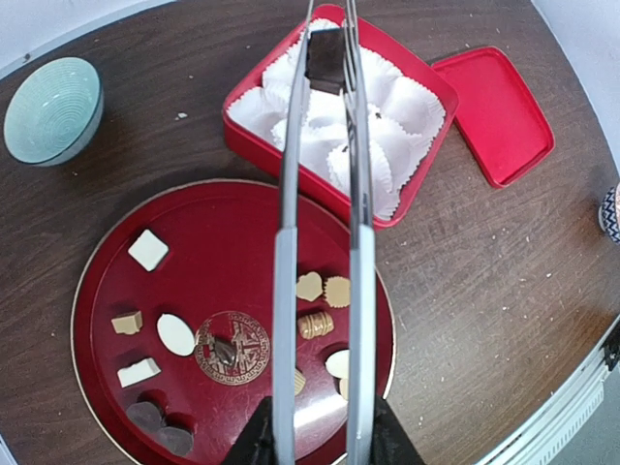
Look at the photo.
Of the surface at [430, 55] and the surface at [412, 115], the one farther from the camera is the surface at [430, 55].
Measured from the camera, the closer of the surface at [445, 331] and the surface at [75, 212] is the surface at [75, 212].
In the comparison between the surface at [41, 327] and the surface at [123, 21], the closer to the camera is the surface at [41, 327].
